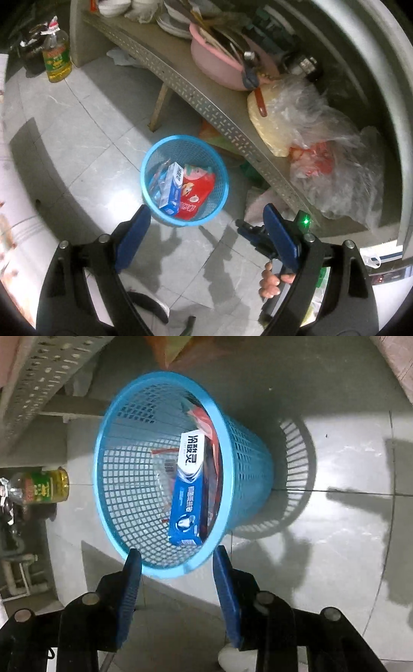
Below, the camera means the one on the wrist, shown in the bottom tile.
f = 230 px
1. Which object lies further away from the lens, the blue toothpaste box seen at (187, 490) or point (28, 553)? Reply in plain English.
Point (28, 553) sits farther back.
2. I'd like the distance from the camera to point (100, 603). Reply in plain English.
Roughly 7.4 cm from the viewpoint.
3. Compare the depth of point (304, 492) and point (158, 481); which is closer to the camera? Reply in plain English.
The nearer one is point (304, 492).
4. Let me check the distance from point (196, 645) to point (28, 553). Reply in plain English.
Roughly 134.4 cm.
